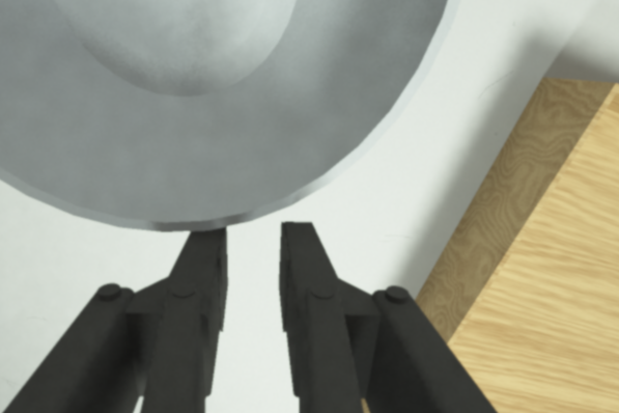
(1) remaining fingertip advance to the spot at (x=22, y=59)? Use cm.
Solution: 1.1 centimeters
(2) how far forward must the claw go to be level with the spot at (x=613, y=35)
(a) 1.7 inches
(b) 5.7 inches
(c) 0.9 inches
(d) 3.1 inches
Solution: (a) 1.7 inches
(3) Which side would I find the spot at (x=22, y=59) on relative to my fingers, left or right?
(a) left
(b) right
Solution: (a) left
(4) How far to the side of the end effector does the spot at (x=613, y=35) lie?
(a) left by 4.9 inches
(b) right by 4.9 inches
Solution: (b) right by 4.9 inches
